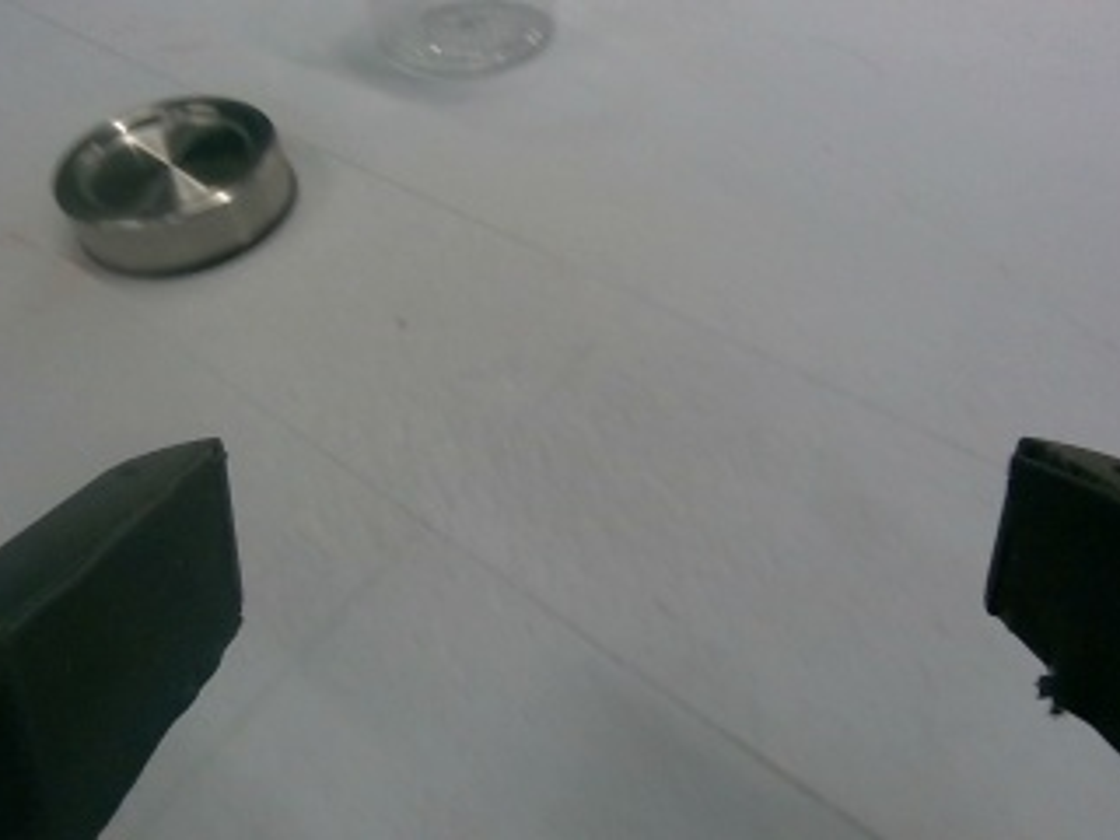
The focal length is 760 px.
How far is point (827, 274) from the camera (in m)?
0.23
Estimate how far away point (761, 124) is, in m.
0.27
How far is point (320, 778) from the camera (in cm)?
14.9
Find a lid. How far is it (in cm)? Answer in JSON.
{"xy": [176, 180], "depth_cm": 24.1}
